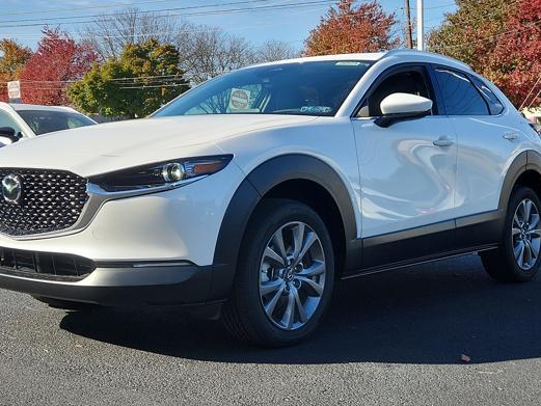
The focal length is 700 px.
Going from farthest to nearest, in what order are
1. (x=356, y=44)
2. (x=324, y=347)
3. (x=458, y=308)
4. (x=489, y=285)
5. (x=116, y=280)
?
(x=356, y=44) > (x=489, y=285) > (x=458, y=308) > (x=324, y=347) > (x=116, y=280)

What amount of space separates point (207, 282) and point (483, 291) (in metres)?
3.19

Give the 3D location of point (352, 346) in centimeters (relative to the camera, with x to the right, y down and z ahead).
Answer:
(49, 85, 421)

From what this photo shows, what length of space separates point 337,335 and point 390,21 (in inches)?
1525

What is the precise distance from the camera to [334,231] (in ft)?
14.6

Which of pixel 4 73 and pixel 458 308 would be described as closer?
pixel 458 308

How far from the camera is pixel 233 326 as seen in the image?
3.92 metres

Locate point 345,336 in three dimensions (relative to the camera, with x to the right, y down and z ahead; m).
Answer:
(0.46, 0.83, 4.40)

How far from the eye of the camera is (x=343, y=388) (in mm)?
3513

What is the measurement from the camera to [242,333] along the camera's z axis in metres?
3.94

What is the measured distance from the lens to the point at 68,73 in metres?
61.7

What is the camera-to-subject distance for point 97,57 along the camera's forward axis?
63.6m

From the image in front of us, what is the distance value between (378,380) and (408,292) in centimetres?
225

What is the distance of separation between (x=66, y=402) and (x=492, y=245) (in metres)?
3.86

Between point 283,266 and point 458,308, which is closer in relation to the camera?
point 283,266

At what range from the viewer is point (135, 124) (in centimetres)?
450

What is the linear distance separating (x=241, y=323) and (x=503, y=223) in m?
2.94

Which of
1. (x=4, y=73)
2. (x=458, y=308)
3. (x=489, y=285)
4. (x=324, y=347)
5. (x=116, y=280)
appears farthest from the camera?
(x=4, y=73)

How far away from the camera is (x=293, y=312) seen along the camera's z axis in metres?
4.10

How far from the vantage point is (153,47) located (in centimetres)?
5740

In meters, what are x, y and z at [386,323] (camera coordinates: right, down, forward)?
(0.78, 0.81, 4.77)

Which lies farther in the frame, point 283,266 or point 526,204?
point 526,204

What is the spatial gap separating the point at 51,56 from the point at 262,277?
62.0m
